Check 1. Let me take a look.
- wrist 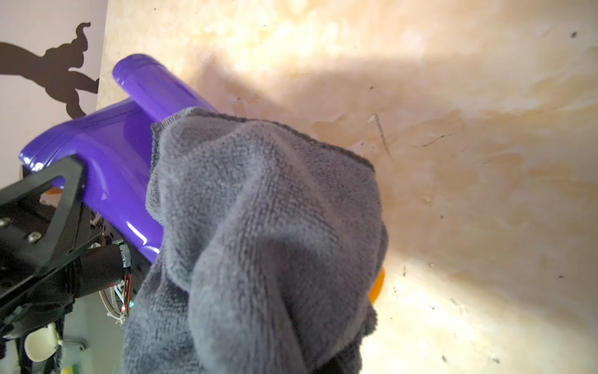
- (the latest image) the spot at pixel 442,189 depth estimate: 5.3 inches
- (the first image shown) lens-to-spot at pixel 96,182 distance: 6.9 inches
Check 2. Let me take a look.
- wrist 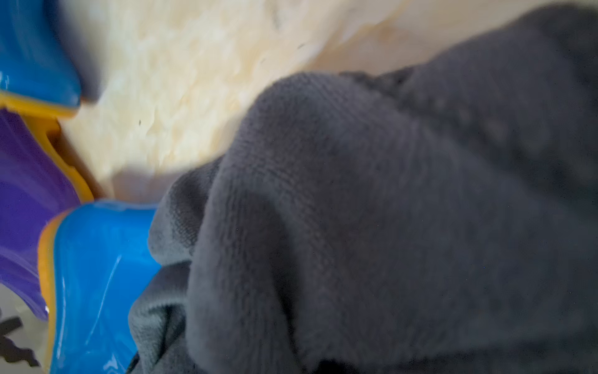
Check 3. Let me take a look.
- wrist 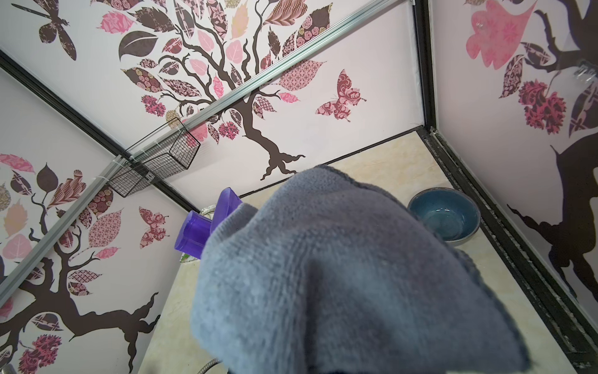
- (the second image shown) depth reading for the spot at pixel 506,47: 3.1 inches
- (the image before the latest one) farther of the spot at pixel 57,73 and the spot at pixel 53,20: The spot at pixel 53,20
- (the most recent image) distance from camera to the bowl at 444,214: 21.4 inches
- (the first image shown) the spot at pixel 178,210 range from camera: 2.5 inches
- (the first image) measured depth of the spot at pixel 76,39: 17.8 inches
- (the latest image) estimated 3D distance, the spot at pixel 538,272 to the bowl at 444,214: 7.3 inches
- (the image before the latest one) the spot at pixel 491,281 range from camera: 3.0 inches
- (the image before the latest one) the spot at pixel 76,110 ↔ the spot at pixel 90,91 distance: 1.4 inches
